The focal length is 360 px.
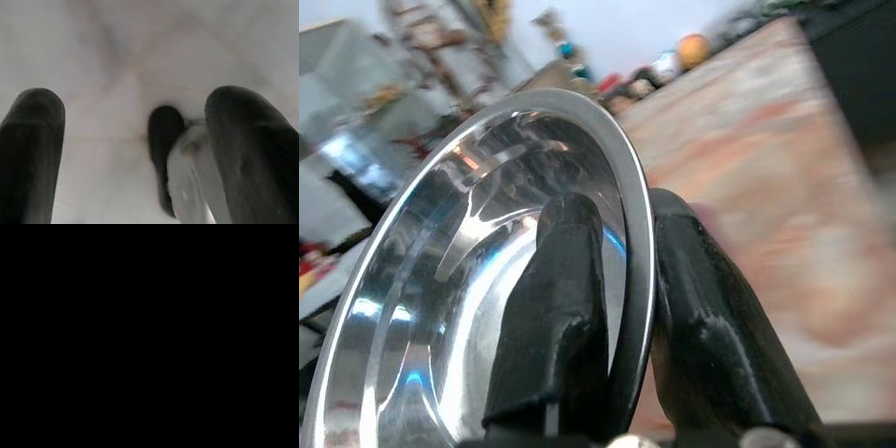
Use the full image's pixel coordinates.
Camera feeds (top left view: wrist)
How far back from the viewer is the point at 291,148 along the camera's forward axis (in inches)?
2.81

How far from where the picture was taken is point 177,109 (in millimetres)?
657

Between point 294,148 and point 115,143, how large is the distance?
0.60 m

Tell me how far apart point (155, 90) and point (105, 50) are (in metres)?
0.12

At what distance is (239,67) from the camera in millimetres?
655

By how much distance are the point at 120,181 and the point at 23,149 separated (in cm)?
61.2

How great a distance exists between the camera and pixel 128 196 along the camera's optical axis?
2.184 ft

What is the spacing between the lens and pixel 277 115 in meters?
0.09

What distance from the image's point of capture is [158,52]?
2.150 ft

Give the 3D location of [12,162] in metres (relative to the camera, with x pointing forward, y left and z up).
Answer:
(0.063, 0.025, -0.009)

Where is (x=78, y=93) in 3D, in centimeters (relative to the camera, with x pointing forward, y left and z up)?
(66.2, 13.5, 3.5)

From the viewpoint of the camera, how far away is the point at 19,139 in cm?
6.9

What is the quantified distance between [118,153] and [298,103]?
33.5 centimetres

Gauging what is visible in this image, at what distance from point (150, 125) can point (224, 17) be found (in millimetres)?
240

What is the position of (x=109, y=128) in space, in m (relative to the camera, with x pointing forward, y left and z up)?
(0.662, 0.077, -0.030)

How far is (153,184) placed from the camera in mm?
663

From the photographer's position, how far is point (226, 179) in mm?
95

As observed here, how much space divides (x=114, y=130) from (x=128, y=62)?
129mm
